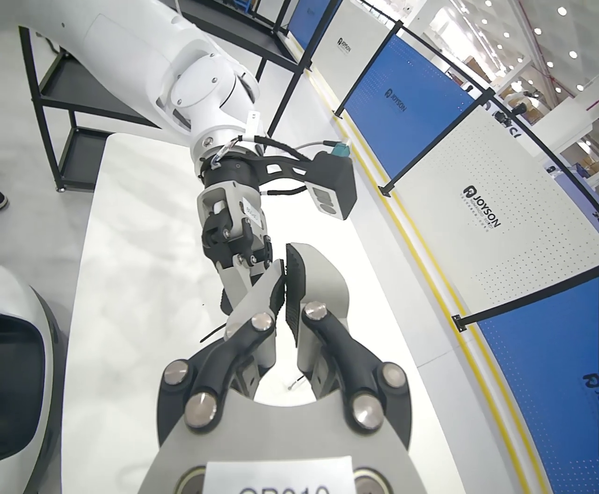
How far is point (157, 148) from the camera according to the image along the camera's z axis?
431 mm

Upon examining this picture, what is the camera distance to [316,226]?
1.809ft

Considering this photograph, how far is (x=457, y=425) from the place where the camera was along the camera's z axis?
3.340 ft

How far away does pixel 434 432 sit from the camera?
39.9 cm

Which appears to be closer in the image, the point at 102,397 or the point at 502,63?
the point at 102,397

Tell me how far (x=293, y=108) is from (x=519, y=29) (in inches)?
153.24

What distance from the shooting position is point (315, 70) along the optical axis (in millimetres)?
2018

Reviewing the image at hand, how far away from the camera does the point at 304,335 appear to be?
0.084 m

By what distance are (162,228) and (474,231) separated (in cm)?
157.4

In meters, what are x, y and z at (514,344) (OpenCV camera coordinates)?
(1.193, 0.624, 1.210)

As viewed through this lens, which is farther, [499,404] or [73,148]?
[499,404]

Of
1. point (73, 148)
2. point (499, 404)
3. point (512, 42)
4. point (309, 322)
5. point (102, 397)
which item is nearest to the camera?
point (309, 322)

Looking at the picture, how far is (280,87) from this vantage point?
1705 millimetres

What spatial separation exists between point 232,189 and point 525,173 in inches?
62.00

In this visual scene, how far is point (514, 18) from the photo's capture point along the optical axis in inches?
110.30

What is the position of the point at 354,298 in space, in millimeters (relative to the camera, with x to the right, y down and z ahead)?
(111, 136, 484)

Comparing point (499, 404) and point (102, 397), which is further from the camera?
point (499, 404)

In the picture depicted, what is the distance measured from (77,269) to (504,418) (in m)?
2.106

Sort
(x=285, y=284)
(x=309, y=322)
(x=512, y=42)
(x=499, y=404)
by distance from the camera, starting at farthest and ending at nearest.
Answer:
(x=512, y=42)
(x=499, y=404)
(x=285, y=284)
(x=309, y=322)

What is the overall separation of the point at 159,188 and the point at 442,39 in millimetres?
5082

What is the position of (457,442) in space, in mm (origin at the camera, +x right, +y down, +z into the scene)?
(715, 966, 968)

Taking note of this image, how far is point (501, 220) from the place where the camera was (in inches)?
48.58

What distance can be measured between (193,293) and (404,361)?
41.8 cm
